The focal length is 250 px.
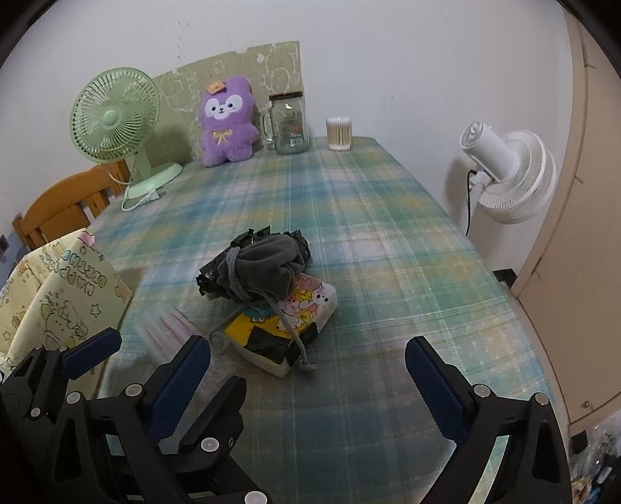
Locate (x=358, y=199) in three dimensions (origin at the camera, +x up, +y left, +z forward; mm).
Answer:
(71, -64, 323)

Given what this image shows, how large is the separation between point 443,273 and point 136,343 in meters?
0.298

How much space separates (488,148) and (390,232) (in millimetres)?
434

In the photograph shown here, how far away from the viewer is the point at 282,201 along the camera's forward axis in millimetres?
339

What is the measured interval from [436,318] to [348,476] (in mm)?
134

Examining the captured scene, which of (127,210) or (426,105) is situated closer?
(127,210)

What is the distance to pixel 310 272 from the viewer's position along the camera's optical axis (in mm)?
226

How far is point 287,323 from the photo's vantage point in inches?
6.05

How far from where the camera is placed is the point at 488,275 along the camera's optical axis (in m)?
0.199

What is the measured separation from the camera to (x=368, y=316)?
18.4cm

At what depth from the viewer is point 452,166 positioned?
2.133 ft

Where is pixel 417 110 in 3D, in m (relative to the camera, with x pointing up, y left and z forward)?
(0.393, -0.292, 0.547)

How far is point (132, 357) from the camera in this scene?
16.3 cm

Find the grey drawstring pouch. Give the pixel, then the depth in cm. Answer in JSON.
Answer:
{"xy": [265, 270], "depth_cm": 15.4}

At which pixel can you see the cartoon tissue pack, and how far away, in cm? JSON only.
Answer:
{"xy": [285, 325], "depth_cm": 15.3}

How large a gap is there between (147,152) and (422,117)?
0.788 meters

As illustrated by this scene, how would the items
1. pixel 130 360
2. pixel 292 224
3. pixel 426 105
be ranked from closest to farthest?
1. pixel 130 360
2. pixel 292 224
3. pixel 426 105

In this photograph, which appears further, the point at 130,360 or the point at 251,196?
the point at 251,196

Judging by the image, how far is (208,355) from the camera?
10.2 centimetres
